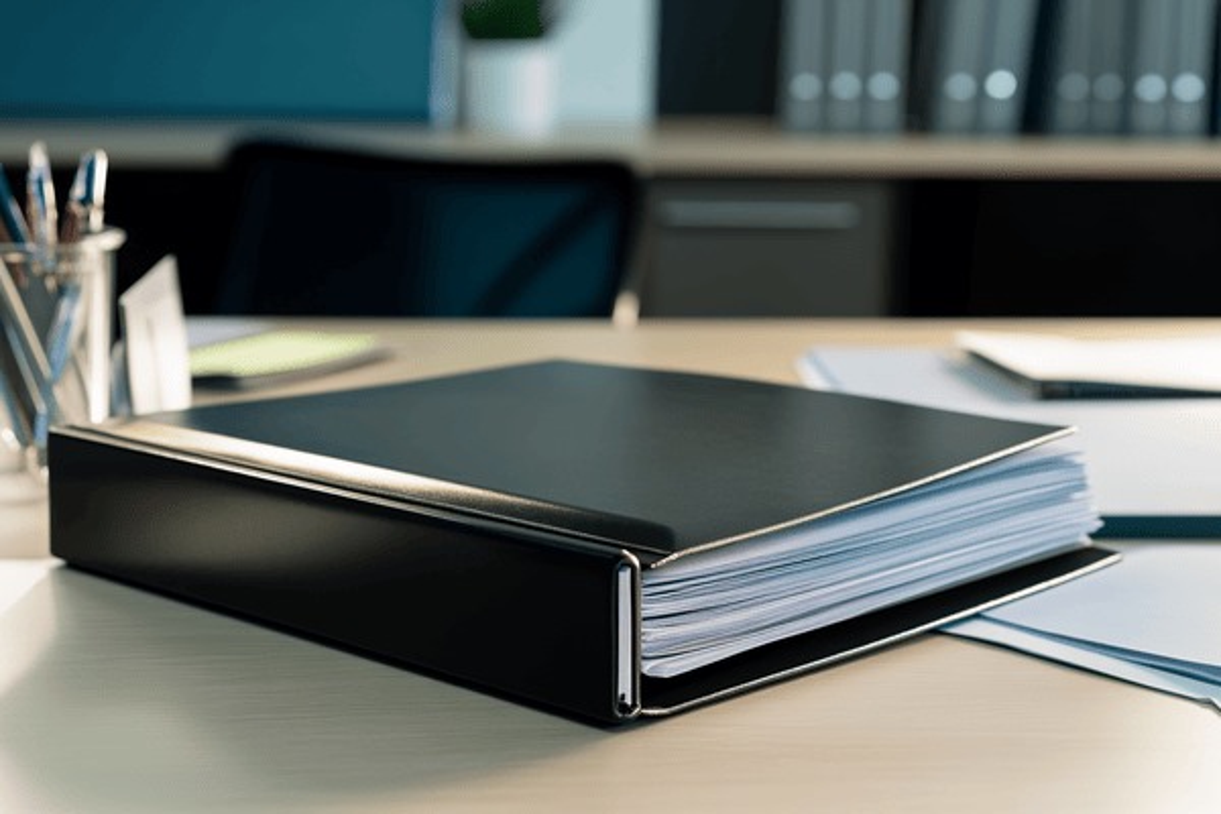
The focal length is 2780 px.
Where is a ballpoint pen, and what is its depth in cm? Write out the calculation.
Position in the image: (41, 198)
Endpoints: (37, 141), (45, 253)
Size in pixels = √((45 − 37)² + (253 − 141)²) = 112 px
True size ≈ 5.0 cm
Distance from the camera = focal length × true size ÷ size in pixels = 2780 × 5.0 ÷ 112 = 124.1 cm
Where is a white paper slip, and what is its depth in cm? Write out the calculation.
Position in the image: (155, 340)
Endpoints: (155, 265), (159, 410)
Size in pixels = √((159 − 155)² + (410 − 265)²) = 145 px
True size ≈ 6.5 cm
Distance from the camera = focal length × true size ÷ size in pixels = 2780 × 6.5 ÷ 145 = 124.6 cm
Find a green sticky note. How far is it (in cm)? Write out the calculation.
Position in the image: (279, 357)
Endpoints: (192, 367), (381, 346)
Size in pixels = √((381 − 192)² + (367 − 346)²) = 190 px
True size ≈ 10.3 cm
Distance from the camera = focal length × true size ÷ size in pixels = 2780 × 10.3 ÷ 190 = 150.7 cm
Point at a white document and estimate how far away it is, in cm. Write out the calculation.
Position in the image: (1085, 658)
Endpoints: (943, 627), (1219, 696)
Size in pixels = √((1219 − 943)² + (696 − 627)²) = 284 px
True size ≈ 10.1 cm
Distance from the camera = focal length × true size ÷ size in pixels = 2780 × 10.1 ÷ 284 = 98.9 cm
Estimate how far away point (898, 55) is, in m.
3.05
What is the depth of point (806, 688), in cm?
95.9
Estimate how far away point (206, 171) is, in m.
2.94
